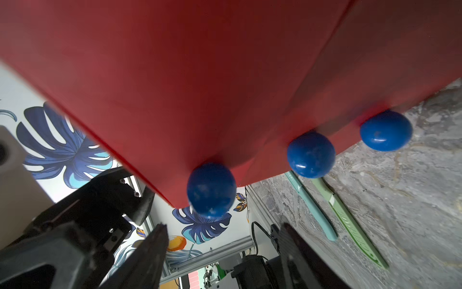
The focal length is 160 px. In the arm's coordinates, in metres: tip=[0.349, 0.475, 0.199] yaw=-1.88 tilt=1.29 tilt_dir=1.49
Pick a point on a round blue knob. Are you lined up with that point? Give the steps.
Round blue knob: at (310, 149)
Where the gripper would land if it went straight down: (438, 165)
Gap right in the picture ≈ -0.019 m
Gap up in the picture ≈ 0.030 m
Picture right, in the arm's axes = (cos(yaw), sin(yaw)) = (cos(-1.88), sin(-1.88)) = (-0.304, -0.953)
Picture up, in the arm's axes = (-sin(yaw), cos(yaw)) = (0.953, -0.304)
Move = gap right × picture right + gap up × picture up = -0.019 × (-0.304, -0.953) + 0.030 × (0.953, -0.304) = (0.034, 0.009) m
Goal = tip + move = (0.349, 0.475) + (0.034, 0.009) = (0.383, 0.484) m
Distance to move = √(0.034² + 0.009²) = 0.035 m
Lined up (within 0.02 m)? 0.035 ≥ 0.02, so no
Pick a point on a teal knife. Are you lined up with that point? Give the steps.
Teal knife: at (316, 213)
Where the gripper would land if it went straight down: (438, 165)
Gap right in the picture ≈ -0.053 m
Gap up in the picture ≈ -0.164 m
Picture right, in the arm's axes = (cos(yaw), sin(yaw)) = (cos(-1.88), sin(-1.88)) = (-0.304, -0.953)
Picture up, in the arm's axes = (-sin(yaw), cos(yaw)) = (0.953, -0.304)
Move = gap right × picture right + gap up × picture up = -0.053 × (-0.304, -0.953) + (-0.164) × (0.953, -0.304) = (-0.140, 0.100) m
Goal = tip + move = (0.349, 0.475) + (-0.140, 0.100) = (0.209, 0.575) m
Distance to move = √((-0.140)² + 0.100²) = 0.172 m
Lined up (within 0.02 m)? 0.172 ≥ 0.02, so no
